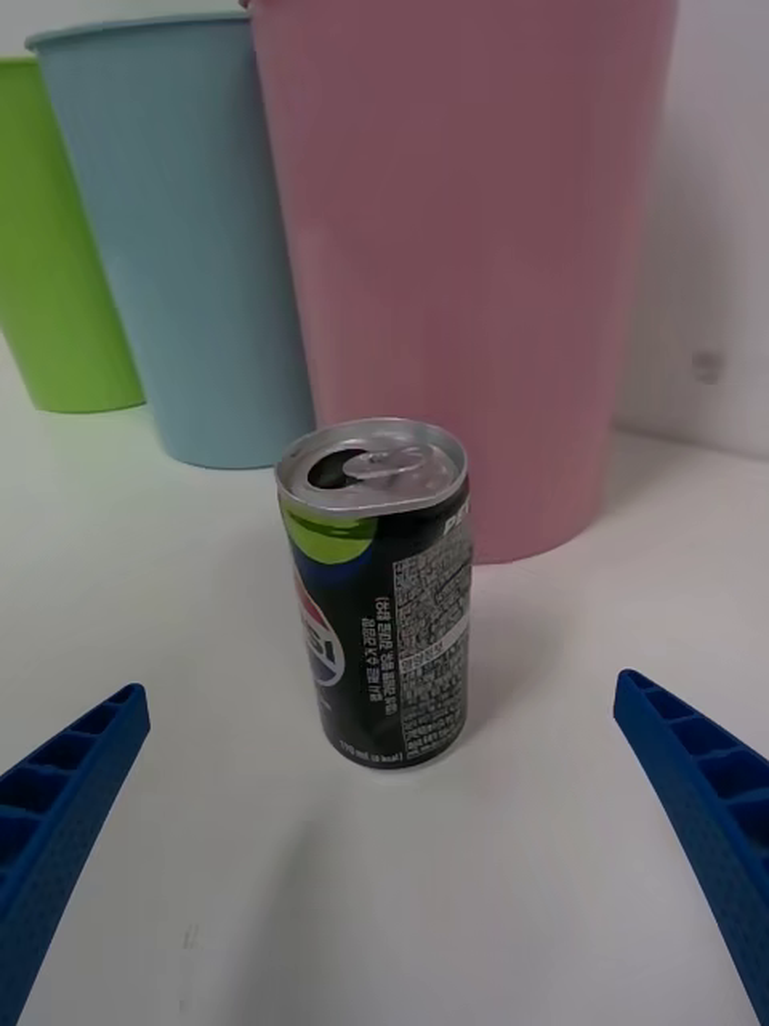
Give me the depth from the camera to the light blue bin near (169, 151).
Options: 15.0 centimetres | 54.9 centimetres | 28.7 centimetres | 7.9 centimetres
28.7 centimetres
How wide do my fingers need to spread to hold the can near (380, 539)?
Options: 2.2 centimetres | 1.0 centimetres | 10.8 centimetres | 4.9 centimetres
4.9 centimetres
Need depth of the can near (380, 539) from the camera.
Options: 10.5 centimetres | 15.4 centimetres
15.4 centimetres
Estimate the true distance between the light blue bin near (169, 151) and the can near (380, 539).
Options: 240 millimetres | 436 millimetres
240 millimetres
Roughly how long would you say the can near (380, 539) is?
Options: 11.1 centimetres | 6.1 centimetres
11.1 centimetres
